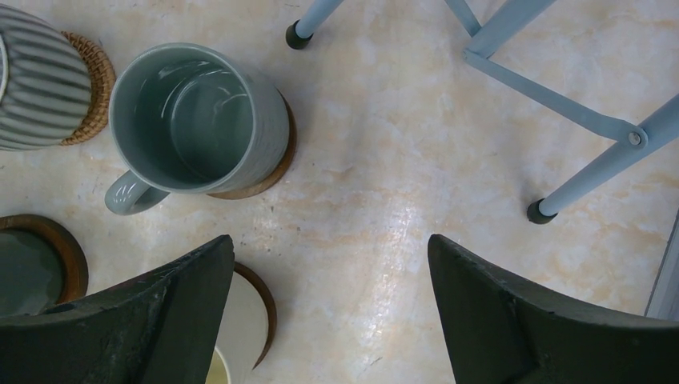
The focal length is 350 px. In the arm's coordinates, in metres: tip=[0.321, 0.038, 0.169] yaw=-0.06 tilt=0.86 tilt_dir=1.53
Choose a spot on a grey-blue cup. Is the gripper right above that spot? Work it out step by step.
Grey-blue cup: at (196, 120)
Spot straight below the gripper: (337, 216)
Error right in the picture: about -0.117 m
Error up in the picture: about 0.080 m
Picture right, in the arm's axes = (cos(yaw), sin(yaw)) = (cos(-0.06), sin(-0.06)) = (0.998, -0.060)
Picture up, in the arm's axes = (-sin(yaw), cos(yaw)) = (0.060, 0.998)
Move = error right * picture right + error up * picture up = -0.117 * (0.998, -0.060) + 0.080 * (0.060, 0.998) = (-0.112, 0.087) m
New position = tip + move = (0.321, 0.038) + (-0.112, 0.087) = (0.209, 0.125) m
Distance to move = sqrt((-0.112)^2 + 0.087^2) = 0.142 m
Lined up (within 0.02 m)? 0.142 >= 0.02, so no
